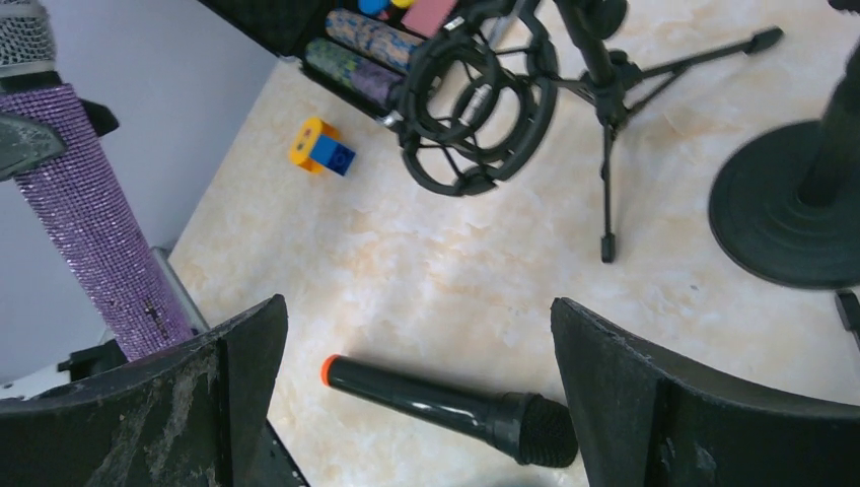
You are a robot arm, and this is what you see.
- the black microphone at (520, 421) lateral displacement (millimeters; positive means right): 65
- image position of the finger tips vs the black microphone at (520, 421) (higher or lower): higher
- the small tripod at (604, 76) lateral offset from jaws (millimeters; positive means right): 119
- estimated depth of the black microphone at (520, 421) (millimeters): 297
